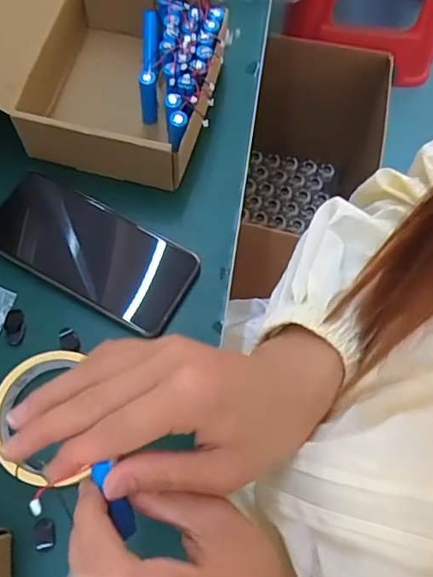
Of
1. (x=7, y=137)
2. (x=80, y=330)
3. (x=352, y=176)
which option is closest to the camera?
(x=80, y=330)

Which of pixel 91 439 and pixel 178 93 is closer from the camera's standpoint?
pixel 91 439

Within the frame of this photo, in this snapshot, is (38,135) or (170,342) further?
(38,135)

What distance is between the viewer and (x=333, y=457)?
226mm

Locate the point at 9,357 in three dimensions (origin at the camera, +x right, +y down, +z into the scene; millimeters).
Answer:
(-158, 53, 388)

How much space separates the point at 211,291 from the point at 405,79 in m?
1.183

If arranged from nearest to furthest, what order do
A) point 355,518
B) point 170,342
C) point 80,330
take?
point 355,518 < point 170,342 < point 80,330

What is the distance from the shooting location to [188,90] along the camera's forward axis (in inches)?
16.47

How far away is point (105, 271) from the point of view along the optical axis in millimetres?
1044

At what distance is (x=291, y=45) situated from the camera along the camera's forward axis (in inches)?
36.86

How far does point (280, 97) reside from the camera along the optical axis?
1044 millimetres

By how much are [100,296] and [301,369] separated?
83.5 centimetres

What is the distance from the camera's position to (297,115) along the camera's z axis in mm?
1084

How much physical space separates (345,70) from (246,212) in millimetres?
342

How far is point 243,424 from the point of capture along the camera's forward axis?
0.742 ft

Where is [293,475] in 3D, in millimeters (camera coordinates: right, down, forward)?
(36, 88, 247)

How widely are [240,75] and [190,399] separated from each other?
367 mm

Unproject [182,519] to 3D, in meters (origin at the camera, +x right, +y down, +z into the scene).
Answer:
(-0.015, 0.103, 0.228)

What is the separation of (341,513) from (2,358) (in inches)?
10.82

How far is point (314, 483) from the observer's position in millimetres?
233

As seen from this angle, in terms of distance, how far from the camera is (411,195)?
1.163 feet

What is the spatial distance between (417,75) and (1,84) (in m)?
1.204
